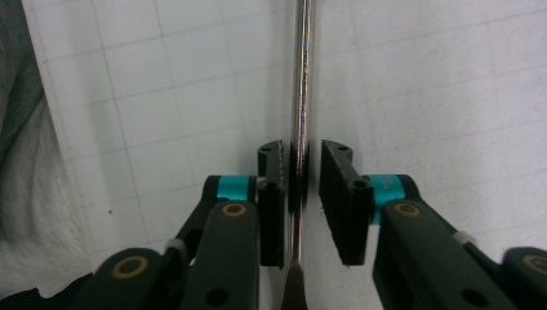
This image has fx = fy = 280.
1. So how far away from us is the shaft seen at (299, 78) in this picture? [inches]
4.2
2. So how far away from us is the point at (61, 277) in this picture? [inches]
7.7
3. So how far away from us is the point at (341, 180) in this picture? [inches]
3.0
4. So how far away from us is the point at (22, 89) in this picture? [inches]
6.6
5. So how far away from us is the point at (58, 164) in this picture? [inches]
7.1
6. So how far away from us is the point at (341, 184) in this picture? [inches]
3.0
